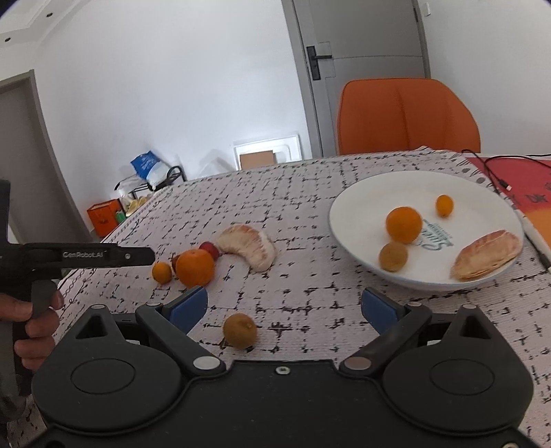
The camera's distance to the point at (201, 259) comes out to 25.0 centimetres.
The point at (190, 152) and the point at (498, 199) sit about 194.8 centimetres from each other.
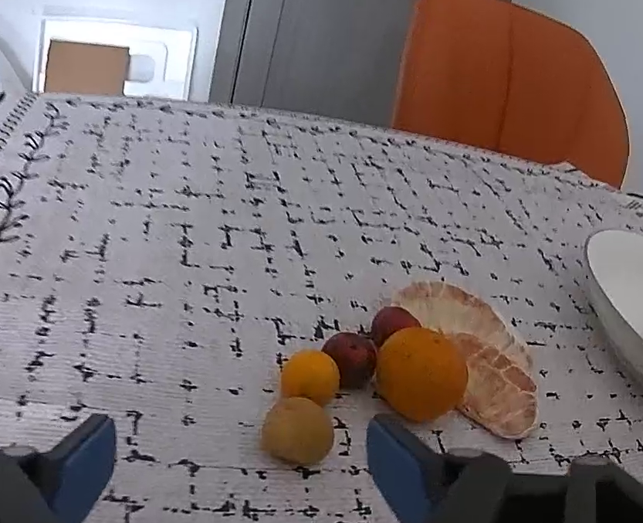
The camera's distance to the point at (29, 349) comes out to 22.1 centimetres.
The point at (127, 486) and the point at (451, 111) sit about 71.1 centimetres from each other.
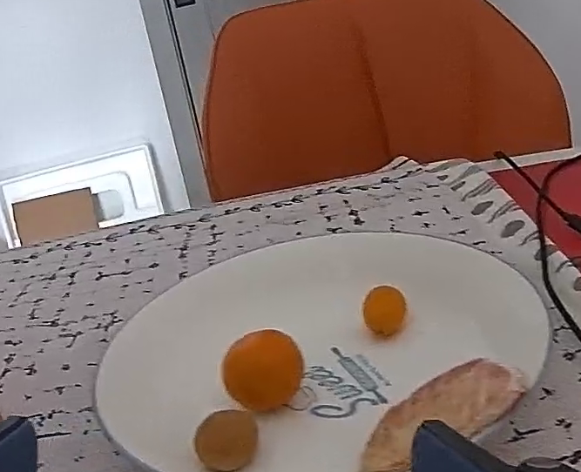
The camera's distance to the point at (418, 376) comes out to 29.7 centimetres.
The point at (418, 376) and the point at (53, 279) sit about 31.3 centimetres from each other.
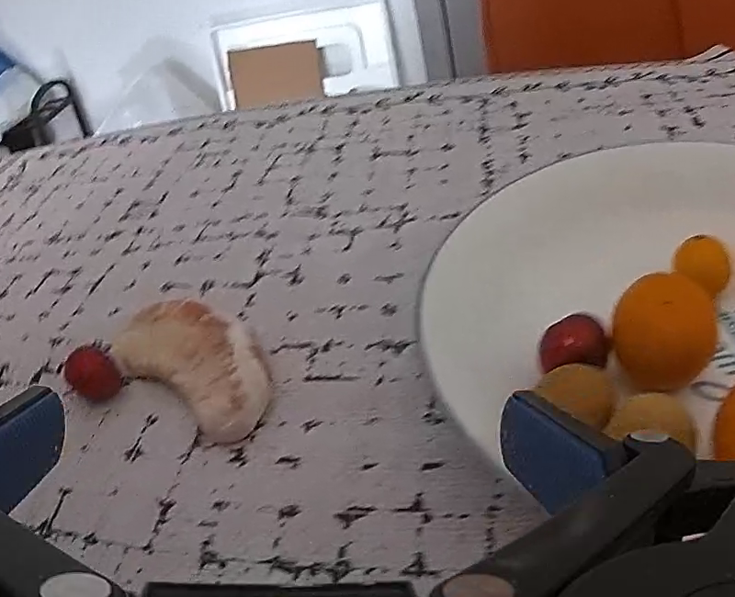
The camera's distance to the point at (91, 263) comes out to 36.3 centimetres.
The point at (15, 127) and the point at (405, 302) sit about 178.9 centimetres from each other.
